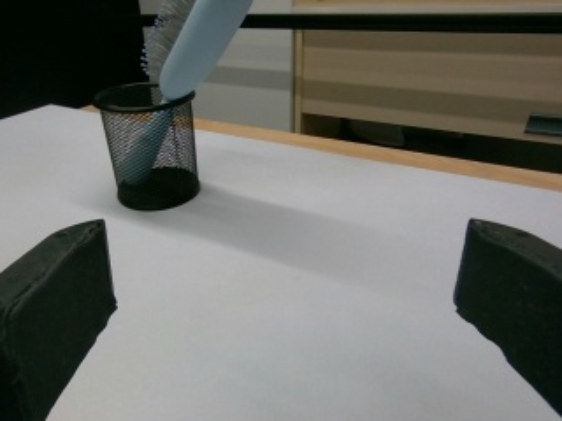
In this photo, does the light blue hairbrush at <195, 41> lie less than 40 cm from the point the shot was taken from? Answer: yes
Range to pixel <399, 146> (cm)? Answer: 190.7
How far apart, point to point, are the light blue hairbrush at <195, 41> and pixel <399, 146> (cm)? Answer: 177.4
Pixel <299, 27>: more than 200 cm from the lens or not? Answer: no
How far into the scene is pixel <367, 325>, counting from the camera (cm)? Answer: 23.4
What is the distance between the camera and pixel <295, 125> (cm)? Answer: 159.7
Tell me the distance from the viewpoint to pixel <151, 139>. Answer in cm. Answer: 31.3
